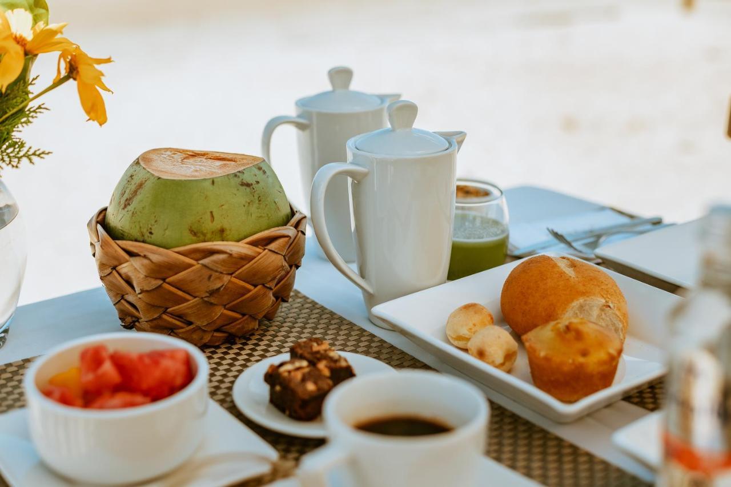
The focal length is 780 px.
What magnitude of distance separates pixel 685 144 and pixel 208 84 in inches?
103

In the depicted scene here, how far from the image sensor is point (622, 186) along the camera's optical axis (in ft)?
11.2

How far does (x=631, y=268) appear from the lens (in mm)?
1011

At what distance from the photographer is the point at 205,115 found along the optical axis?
3.95 metres

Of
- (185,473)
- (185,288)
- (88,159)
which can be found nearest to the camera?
(185,473)

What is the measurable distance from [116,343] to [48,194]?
2.58m

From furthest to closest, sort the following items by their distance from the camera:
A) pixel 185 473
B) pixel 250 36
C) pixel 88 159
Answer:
pixel 250 36, pixel 88 159, pixel 185 473

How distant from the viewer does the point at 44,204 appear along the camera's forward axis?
116 inches

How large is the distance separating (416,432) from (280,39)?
5.42 m

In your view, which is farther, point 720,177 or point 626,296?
point 720,177

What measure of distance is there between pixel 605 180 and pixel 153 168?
294 cm

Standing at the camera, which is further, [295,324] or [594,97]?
[594,97]

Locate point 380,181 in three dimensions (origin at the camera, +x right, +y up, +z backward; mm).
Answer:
(16, 70, -877)

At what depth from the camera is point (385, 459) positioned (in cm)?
50

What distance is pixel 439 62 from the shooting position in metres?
5.23

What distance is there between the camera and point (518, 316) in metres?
0.86

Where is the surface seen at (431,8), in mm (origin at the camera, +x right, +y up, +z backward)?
(621, 2208, -7348)

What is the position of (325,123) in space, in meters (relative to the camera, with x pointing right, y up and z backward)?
(-0.06, 0.17, -1.09)

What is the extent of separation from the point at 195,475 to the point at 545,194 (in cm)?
99

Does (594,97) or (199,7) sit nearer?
(594,97)

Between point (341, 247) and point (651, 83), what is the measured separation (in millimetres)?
4148

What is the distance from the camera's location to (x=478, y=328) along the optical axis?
0.82 m

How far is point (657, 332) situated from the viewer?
2.85 feet
